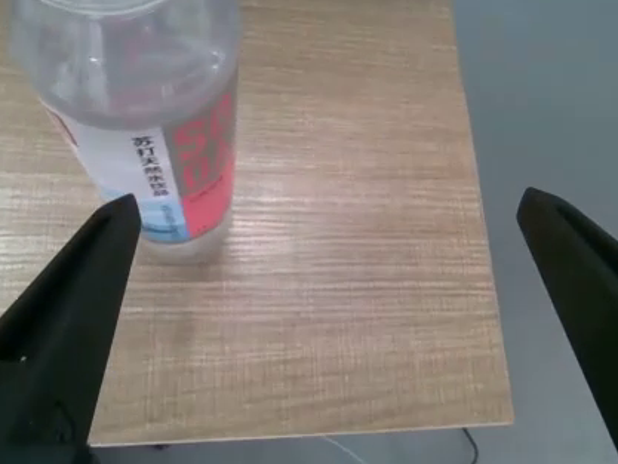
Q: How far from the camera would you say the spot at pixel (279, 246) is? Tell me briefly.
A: 27.6 cm from the camera.
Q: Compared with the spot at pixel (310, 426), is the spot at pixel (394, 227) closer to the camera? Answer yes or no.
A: no
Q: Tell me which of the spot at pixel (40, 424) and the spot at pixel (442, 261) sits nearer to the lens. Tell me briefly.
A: The spot at pixel (40, 424), by the look of it.
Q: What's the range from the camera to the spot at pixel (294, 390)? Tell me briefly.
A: Roughly 25.6 cm from the viewpoint.
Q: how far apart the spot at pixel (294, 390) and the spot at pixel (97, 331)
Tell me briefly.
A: Estimated: 17.7 cm.
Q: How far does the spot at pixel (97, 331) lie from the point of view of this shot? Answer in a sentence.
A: I'd say 9.4 cm.
